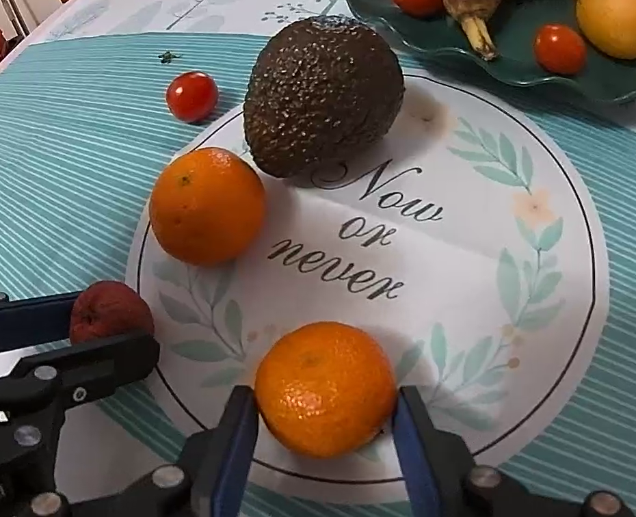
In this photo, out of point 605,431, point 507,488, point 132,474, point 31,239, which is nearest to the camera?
point 507,488

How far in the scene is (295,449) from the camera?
0.105m

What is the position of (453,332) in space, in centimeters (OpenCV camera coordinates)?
(4.7, 2.5, 13.7)

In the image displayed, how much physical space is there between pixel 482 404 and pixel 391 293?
0.167ft

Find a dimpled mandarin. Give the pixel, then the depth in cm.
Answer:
[326, 388], 10.1 cm

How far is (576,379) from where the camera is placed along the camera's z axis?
12.0cm

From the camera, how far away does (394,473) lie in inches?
4.64

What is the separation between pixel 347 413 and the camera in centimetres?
9.9

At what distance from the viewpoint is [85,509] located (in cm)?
6.4

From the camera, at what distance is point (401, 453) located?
0.101m

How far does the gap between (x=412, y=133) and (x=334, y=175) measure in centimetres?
4.3

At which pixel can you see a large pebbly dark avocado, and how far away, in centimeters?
[323,98], 14.1 centimeters

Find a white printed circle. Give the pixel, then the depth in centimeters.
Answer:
[528, 296], 13.8 centimeters

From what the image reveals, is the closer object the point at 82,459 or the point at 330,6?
the point at 82,459

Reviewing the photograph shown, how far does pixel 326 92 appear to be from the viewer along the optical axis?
0.140 m

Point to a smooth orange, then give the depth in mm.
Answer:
(206, 203), 140 mm

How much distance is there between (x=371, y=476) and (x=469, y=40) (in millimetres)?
213

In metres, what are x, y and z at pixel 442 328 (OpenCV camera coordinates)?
(0.043, 0.024, 0.138)

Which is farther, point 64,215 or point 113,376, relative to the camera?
point 64,215

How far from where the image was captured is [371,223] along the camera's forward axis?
6.41 inches

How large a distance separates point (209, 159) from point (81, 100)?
19.5 centimetres
